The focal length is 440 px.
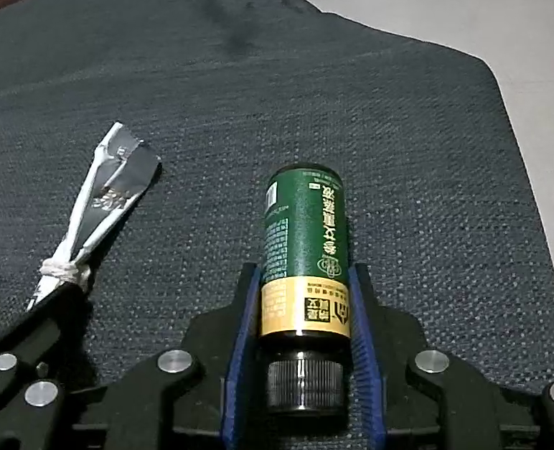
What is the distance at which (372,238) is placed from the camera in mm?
143

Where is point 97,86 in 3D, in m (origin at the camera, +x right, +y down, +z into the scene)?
(-0.101, -0.074, 0.225)

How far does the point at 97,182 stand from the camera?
158 mm

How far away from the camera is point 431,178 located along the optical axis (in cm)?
15.2

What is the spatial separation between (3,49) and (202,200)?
292 millimetres

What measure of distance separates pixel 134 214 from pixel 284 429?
3.85 inches

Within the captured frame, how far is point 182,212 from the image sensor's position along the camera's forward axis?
16.3 cm

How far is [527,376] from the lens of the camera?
0.352ft

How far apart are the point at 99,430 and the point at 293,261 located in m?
0.064

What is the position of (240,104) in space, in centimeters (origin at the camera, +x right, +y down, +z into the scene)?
(-1.7, -5.4, 19.3)

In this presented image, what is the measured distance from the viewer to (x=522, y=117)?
0.915 m

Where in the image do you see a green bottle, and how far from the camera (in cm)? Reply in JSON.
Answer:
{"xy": [306, 252], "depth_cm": 11.5}

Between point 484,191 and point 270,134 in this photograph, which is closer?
point 484,191

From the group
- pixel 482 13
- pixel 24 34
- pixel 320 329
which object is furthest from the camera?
pixel 482 13

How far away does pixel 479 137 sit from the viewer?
159mm

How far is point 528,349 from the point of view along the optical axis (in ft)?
0.367

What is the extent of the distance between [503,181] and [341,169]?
6.1cm
